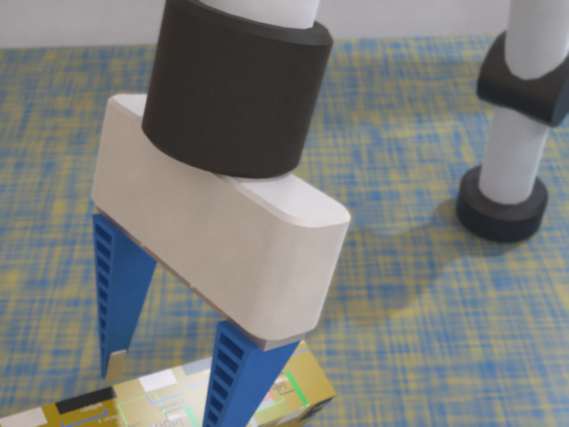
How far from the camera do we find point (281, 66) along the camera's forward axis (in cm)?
26.1

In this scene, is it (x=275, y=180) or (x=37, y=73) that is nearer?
(x=275, y=180)

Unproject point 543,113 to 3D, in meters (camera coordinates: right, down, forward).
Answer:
(0.192, -0.074, 0.575)

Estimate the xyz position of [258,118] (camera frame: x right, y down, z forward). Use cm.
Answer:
(-0.9, -3.3, 26.7)

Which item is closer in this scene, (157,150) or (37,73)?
(157,150)

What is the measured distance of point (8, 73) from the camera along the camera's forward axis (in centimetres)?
87.4

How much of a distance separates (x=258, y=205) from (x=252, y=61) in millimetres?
48

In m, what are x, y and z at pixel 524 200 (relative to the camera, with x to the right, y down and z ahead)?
(0.204, -0.011, 0.660)

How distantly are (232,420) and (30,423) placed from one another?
0.251ft

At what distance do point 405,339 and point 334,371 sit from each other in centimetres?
6.3

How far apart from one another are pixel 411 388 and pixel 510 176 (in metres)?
0.20

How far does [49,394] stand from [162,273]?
0.449 ft

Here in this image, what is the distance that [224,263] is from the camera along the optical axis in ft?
0.92

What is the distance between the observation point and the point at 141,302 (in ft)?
1.19

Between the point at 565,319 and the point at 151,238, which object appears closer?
the point at 151,238

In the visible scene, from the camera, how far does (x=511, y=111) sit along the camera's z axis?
59.9 cm

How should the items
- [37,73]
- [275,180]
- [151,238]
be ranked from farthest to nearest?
1. [37,73]
2. [151,238]
3. [275,180]

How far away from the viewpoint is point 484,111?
2.668ft

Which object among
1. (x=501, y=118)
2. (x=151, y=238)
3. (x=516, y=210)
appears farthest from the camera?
(x=516, y=210)

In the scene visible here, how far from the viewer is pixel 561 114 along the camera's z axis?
0.59 meters

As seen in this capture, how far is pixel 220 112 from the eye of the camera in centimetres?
26.4

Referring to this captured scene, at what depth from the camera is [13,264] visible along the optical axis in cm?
66.0

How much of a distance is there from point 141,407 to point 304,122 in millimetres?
137
